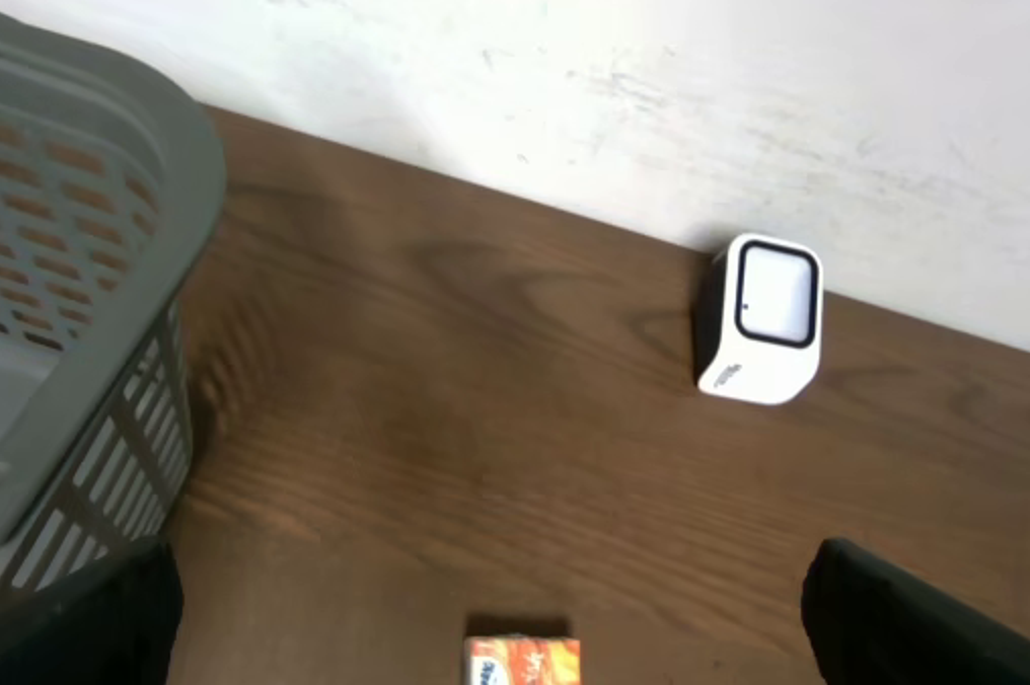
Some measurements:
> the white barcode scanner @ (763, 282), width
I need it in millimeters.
101 millimeters
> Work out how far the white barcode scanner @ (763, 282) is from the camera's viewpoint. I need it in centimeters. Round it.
54 centimeters
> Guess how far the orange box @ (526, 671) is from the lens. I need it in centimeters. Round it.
40 centimeters
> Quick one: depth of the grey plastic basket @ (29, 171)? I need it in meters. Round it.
0.33 meters
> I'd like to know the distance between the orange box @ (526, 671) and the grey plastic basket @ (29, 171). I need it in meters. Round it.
0.39 meters
